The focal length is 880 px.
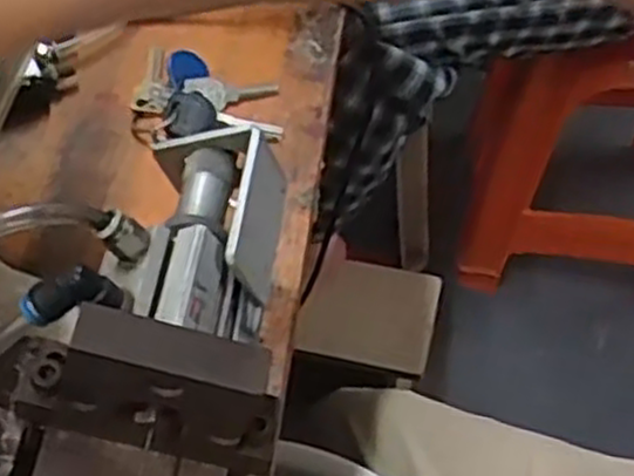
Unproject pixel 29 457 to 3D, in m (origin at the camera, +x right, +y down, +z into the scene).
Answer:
(-0.114, 0.087, 0.341)

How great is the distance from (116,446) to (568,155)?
1.31 meters

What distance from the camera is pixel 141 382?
12.24 inches

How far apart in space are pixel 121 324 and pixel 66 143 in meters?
0.23

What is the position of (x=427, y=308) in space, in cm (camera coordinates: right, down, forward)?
(13.9, 9.2, 112.6)

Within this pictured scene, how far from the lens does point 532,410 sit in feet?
4.43

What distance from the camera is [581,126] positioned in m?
1.44

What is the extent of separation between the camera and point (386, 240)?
141.3 centimetres

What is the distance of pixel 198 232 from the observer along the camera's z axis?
0.35 meters

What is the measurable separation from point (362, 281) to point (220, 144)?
714mm

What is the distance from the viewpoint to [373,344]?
1.09 metres

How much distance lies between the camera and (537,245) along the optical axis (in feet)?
4.15

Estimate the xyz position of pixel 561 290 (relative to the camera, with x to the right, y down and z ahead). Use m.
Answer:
(0.356, 0.079, 1.306)

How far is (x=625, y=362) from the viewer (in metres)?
1.33

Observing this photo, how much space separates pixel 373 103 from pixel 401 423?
0.975 feet

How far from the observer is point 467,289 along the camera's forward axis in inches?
51.88

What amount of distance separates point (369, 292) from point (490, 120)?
270mm
